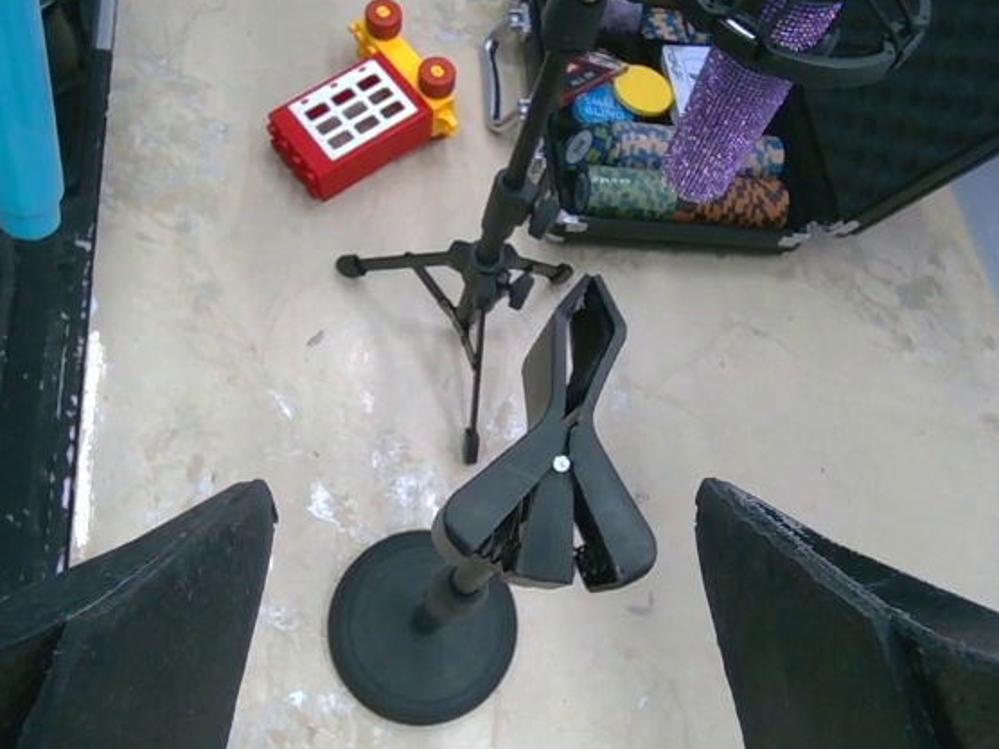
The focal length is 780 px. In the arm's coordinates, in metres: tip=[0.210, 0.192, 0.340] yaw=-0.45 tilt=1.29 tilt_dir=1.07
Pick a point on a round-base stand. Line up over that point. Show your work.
Round-base stand: pixel (419, 670)
Going straight down, the gripper lands at: (367, 714)
Offset right in the picture ≈ 0.027 m
Offset up in the picture ≈ 0.023 m
Picture right, in the arm's axes = (cos(yaw), sin(yaw)) = (cos(-0.45), sin(-0.45)) = (0.900, -0.435)
Picture up, in the arm's axes = (-sin(yaw), cos(yaw)) = (0.435, 0.900)
Move = offset right × picture right + offset up × picture up = 0.027 × (0.900, -0.435) + 0.023 × (0.435, 0.900) = (0.034, 0.009) m
Goal = tip + move = (0.210, 0.192) + (0.034, 0.009) = (0.244, 0.201) m
Length of the move = √(0.034² + 0.009²) = 0.035 m
Lined up before moving (within 0.02 m)? 0.035 ≥ 0.02, so no
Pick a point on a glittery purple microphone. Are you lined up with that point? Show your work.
Glittery purple microphone: pixel (735, 96)
Going straight down, the gripper lands at: (367, 714)
Offset right in the picture ≈ 0.121 m
Offset up in the picture ≈ 0.221 m
Picture right, in the arm's axes = (cos(yaw), sin(yaw)) = (cos(-0.45), sin(-0.45)) = (0.900, -0.435)
Picture up, in the arm's axes = (-sin(yaw), cos(yaw)) = (0.435, 0.900)
Move = offset right × picture right + offset up × picture up = 0.121 × (0.900, -0.435) + 0.221 × (0.435, 0.900) = (0.205, 0.146) m
Goal = tip + move = (0.210, 0.192) + (0.205, 0.146) = (0.415, 0.338) m
Length of the move = √(0.205² + 0.146²) = 0.252 m
Lined up (within 0.02 m)? 0.252 ≥ 0.02, so no
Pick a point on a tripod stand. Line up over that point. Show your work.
Tripod stand: pixel (487, 259)
Going straight down, the gripper lands at: (367, 714)
Offset right in the picture ≈ 0.044 m
Offset up in the picture ≈ 0.232 m
Picture right, in the arm's axes = (cos(yaw), sin(yaw)) = (cos(-0.45), sin(-0.45)) = (0.900, -0.435)
Picture up, in the arm's axes = (-sin(yaw), cos(yaw)) = (0.435, 0.900)
Move = offset right × picture right + offset up × picture up = 0.044 × (0.900, -0.435) + 0.232 × (0.435, 0.900) = (0.141, 0.190) m
Goal = tip + move = (0.210, 0.192) + (0.141, 0.190) = (0.351, 0.382) m
Length of the move = √(0.141² + 0.190²) = 0.237 m
Lined up before moving (within 0.02 m)? 0.237 ≥ 0.02, so no
